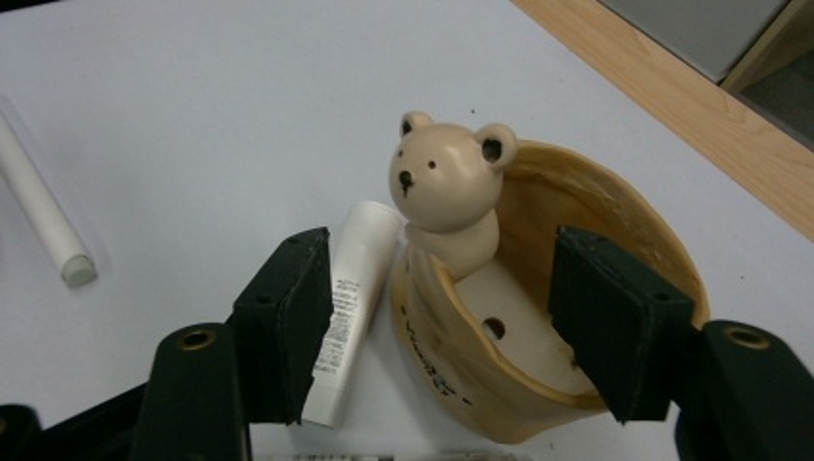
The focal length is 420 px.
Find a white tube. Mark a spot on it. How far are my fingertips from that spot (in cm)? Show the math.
Where the fingertips would meet: pixel (439, 254), depth ≈ 11.2 cm
White tube: pixel (356, 296), depth ≈ 15.9 cm
Forward = object depth − fingertip depth = 15.9 − 11.2 = 4.7 cm
Right of the fingertips ≈ -2.8 cm
Down from the fingertips ≈ 1.9 cm
Distance = √(forward² + right² + down²) = √(4.7² + (-2.8)² + 1.9²) = 5.8 cm
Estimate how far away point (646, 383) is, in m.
0.070
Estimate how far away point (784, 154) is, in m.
0.270
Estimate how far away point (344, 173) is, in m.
0.217
